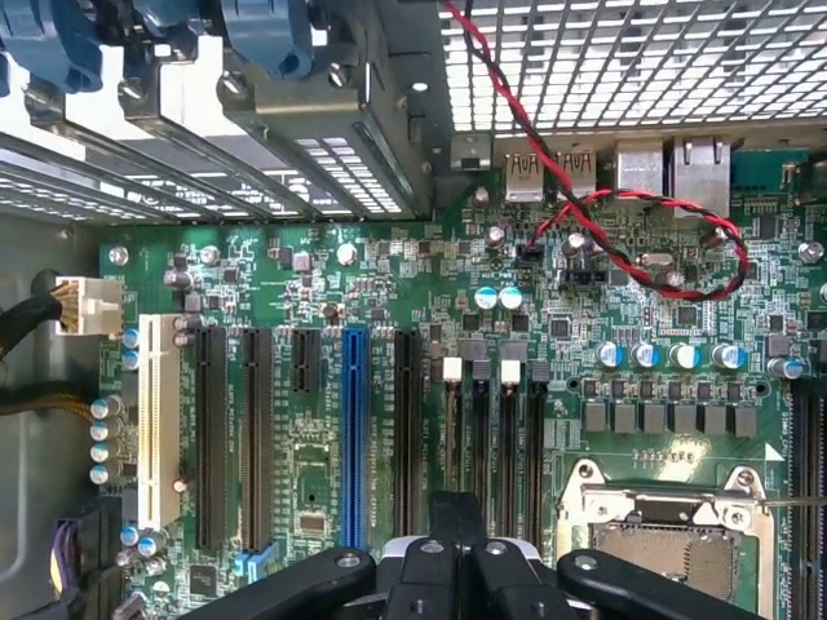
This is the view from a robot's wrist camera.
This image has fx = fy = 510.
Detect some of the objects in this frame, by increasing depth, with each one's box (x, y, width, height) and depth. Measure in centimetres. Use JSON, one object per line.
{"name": "blue plastic latch", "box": [221, 0, 92, 79], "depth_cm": 8.2}
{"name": "blue plastic latch", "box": [0, 0, 102, 93], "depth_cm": 8.5}
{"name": "silver capacitor", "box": [766, 358, 39, 23], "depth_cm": 17.6}
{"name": "black expansion slot", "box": [790, 378, 37, 242], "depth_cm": 17.9}
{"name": "black memory slot", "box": [445, 382, 19, 109], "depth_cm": 18.0}
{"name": "silver capacitor", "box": [485, 225, 22, 24], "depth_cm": 18.5}
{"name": "black memory slot", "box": [526, 382, 22, 171], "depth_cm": 18.9}
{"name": "black memory slot", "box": [499, 386, 20, 151], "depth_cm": 19.1}
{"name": "black memory slot", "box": [472, 381, 19, 147], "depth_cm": 19.2}
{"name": "black expansion slot", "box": [394, 329, 29, 207], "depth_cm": 19.4}
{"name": "blue expansion slot", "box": [341, 327, 30, 222], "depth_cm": 19.6}
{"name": "black expansion slot", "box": [292, 328, 30, 66], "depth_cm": 19.7}
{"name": "white expansion slot", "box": [137, 315, 44, 215], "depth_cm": 20.0}
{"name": "white power connector", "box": [56, 276, 67, 60], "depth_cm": 20.0}
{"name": "silver capacitor", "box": [163, 270, 30, 19], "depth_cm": 20.3}
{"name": "black expansion slot", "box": [240, 328, 34, 224], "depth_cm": 20.3}
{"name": "black expansion slot", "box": [195, 327, 32, 223], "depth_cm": 20.5}
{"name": "green motherboard", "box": [101, 151, 726, 468], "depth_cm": 20.6}

